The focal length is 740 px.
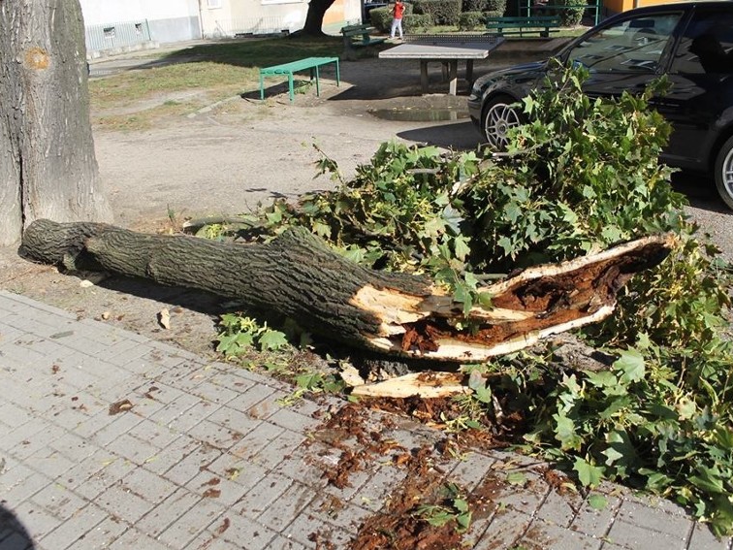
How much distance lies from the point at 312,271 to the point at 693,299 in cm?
233

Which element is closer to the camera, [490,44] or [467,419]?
[467,419]

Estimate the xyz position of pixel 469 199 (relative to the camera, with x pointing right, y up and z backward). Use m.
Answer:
(0.72, 0.52, -5.15)

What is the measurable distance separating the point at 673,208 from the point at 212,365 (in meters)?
3.28

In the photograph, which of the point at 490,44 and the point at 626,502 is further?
the point at 490,44

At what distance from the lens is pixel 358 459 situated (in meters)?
3.77

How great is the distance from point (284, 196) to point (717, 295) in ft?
15.8

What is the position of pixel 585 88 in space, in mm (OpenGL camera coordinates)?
(2416, 2057, -8199)

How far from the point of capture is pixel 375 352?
4430 mm

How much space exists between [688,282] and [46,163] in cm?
562

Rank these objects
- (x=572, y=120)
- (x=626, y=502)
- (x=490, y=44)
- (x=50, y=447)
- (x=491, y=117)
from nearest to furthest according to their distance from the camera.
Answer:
(x=626, y=502) < (x=50, y=447) < (x=572, y=120) < (x=491, y=117) < (x=490, y=44)

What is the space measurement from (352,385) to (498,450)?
3.29ft

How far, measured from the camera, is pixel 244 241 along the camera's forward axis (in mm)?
6389

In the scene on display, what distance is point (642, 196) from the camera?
4928 mm

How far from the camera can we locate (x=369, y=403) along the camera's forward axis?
4.27 metres

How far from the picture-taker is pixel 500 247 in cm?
490

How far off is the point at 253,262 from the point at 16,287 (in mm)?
2777

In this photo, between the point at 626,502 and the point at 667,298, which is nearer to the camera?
the point at 626,502

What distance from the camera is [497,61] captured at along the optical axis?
17.9 meters

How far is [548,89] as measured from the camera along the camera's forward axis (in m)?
5.89

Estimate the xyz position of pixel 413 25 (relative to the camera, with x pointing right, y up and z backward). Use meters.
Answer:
(2.14, 11.33, -33.72)

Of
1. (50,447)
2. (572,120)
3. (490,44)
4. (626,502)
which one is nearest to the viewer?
(626,502)

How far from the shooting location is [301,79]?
17.9 m
